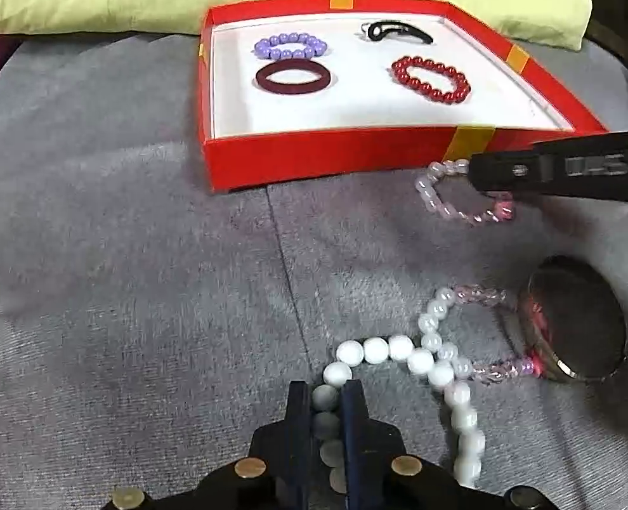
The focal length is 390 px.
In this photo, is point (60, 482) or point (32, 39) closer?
point (60, 482)

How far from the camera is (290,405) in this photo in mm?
104

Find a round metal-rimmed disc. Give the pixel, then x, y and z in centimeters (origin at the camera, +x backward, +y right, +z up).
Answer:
[577, 326], at (-14.2, 11.7, -2.9)

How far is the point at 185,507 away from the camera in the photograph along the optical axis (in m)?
0.067

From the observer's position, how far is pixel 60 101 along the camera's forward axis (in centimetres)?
26.7

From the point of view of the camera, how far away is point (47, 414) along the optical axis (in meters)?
0.116

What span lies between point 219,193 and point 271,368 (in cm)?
9.8

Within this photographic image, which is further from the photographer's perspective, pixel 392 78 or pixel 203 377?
pixel 392 78

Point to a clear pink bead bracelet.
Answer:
[479,295]

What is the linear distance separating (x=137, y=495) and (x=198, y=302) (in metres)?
0.091

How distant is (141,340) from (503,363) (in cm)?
14.1

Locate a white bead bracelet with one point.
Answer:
[399, 349]

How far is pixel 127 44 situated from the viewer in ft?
1.085

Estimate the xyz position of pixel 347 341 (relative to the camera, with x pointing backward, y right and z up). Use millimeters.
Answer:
(-138, 12, -31)

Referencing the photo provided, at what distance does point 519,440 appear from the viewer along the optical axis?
0.118 meters

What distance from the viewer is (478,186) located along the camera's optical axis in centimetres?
18.0

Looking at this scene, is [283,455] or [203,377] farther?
[203,377]

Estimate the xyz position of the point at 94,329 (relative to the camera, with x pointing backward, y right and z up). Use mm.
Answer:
(-139, -90, -29)

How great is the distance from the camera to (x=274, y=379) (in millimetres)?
131
